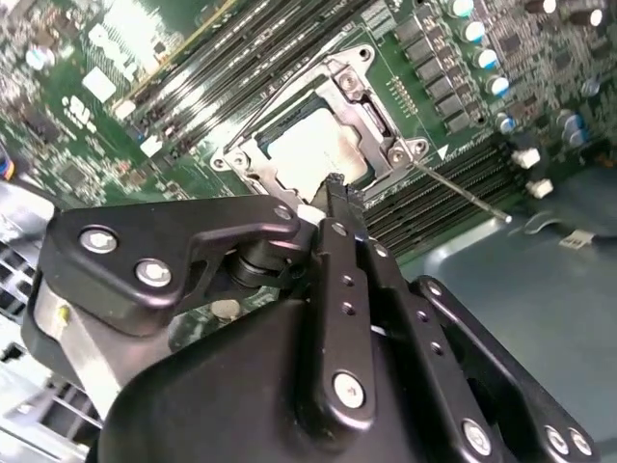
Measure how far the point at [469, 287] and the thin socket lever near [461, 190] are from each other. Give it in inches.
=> 2.1
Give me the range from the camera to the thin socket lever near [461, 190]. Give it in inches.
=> 8.4
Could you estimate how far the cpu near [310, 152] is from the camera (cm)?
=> 19.9
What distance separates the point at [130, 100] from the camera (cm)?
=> 17.9
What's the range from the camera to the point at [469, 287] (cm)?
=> 20.3
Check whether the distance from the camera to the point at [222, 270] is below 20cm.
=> Yes.
